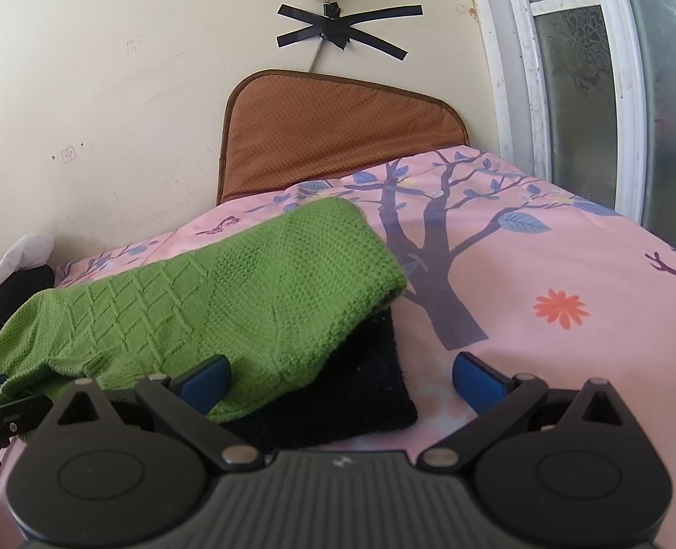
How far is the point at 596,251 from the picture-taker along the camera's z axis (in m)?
0.18

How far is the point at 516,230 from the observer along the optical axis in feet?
0.71

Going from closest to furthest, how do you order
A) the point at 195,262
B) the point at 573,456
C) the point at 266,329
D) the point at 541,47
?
the point at 573,456, the point at 266,329, the point at 195,262, the point at 541,47

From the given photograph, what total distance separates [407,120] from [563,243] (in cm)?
33.2

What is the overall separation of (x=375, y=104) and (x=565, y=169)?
11.52 inches

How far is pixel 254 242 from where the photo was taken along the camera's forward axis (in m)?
0.17

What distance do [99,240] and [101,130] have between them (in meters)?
0.19

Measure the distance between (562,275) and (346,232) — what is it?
0.433ft

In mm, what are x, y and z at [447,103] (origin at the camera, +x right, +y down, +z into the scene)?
(162, -259, 445)

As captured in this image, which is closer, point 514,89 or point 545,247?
point 545,247

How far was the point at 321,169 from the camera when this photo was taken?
458 mm

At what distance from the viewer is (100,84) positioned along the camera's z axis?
15.34 inches

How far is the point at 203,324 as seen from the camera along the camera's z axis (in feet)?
0.51

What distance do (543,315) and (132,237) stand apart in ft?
1.85

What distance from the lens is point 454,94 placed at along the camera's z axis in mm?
440

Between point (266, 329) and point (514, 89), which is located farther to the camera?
point (514, 89)

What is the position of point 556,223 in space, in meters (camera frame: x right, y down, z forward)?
(0.164, -0.040, 0.216)

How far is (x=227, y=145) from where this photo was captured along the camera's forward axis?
450 mm

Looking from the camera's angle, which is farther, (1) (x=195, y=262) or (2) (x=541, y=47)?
(2) (x=541, y=47)

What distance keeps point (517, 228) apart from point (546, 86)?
0.32 meters

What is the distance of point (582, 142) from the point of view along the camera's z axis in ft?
1.13

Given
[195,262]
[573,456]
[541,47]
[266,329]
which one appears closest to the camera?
[573,456]

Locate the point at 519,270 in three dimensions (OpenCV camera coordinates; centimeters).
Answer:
(10.8, -0.3, 18.2)
